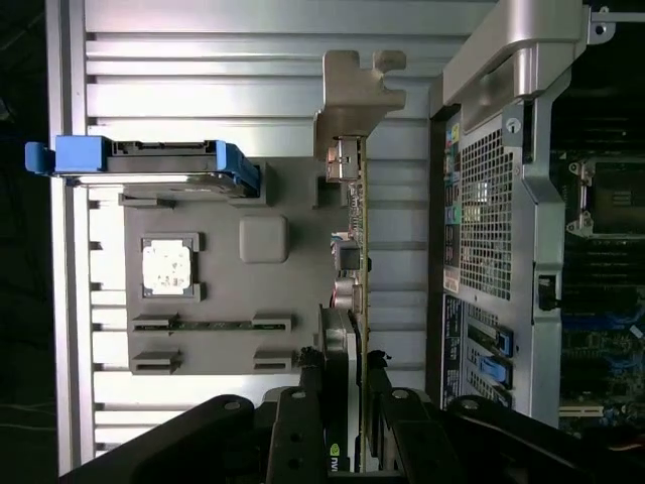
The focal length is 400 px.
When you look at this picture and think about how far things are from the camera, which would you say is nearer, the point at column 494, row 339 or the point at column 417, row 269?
The point at column 494, row 339.
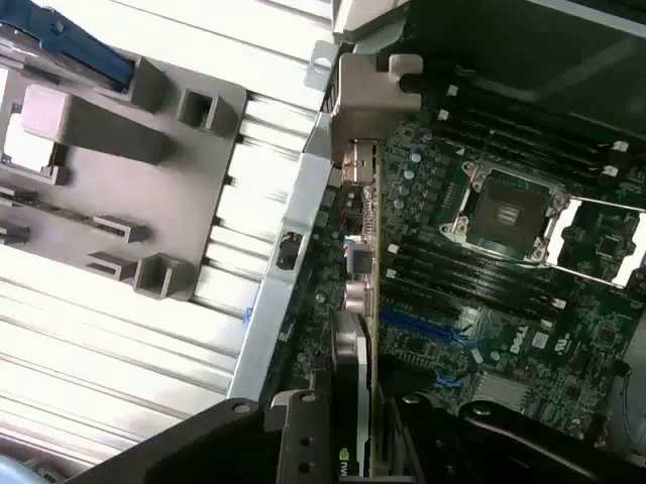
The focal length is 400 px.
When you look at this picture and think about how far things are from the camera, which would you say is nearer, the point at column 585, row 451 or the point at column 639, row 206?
The point at column 585, row 451.
